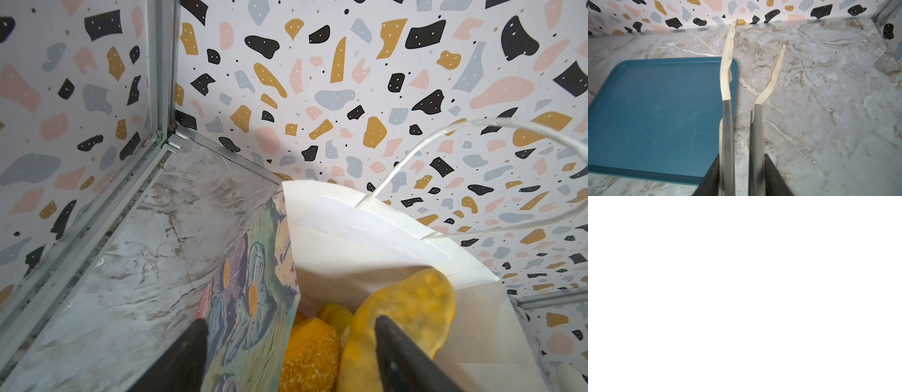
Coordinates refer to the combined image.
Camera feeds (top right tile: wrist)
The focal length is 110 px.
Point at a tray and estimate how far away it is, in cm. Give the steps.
Pixel: (656, 110)
Opposite edges: (655, 59), (655, 180)
Size in pixels = 180 - 59 = 121 px
Actual size ~ 29.4 cm
Distance = focal length * actual size / size in pixels = 110 * 29.4 / 121 = 26.7 cm
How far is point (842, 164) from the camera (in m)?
0.190
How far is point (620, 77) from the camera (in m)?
0.319
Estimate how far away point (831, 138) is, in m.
0.207
